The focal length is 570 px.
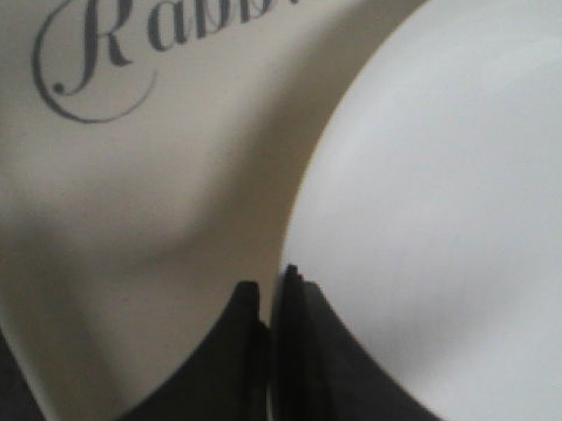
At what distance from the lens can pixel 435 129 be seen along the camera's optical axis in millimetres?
170

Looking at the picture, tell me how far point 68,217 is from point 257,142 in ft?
0.166

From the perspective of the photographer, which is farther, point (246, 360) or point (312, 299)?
point (312, 299)

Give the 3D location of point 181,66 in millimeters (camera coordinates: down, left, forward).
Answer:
(-37, 26, 148)

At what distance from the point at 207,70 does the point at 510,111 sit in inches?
3.77

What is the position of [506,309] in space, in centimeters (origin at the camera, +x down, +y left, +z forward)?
(3.0, -7.0, 18.0)

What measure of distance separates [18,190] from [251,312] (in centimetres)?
6.5

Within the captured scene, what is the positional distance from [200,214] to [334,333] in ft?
0.189

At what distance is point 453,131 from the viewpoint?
172mm

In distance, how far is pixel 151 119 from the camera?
14.5 centimetres

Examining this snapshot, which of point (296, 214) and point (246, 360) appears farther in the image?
point (296, 214)

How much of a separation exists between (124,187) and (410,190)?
0.080 meters

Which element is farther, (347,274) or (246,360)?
(347,274)

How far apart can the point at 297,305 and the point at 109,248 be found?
0.164 feet

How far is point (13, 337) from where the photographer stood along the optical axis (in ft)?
0.437

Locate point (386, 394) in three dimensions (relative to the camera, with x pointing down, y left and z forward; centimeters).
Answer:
(2.5, -1.5, 8.1)

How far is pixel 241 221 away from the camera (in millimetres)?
150

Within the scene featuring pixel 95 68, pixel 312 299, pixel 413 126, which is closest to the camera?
pixel 312 299

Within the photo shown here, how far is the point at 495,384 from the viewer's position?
179mm

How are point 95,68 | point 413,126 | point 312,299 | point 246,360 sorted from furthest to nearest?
point 413,126 → point 95,68 → point 312,299 → point 246,360

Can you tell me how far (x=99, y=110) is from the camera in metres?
0.141

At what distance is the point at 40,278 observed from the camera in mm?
135

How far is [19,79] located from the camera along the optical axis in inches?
5.37
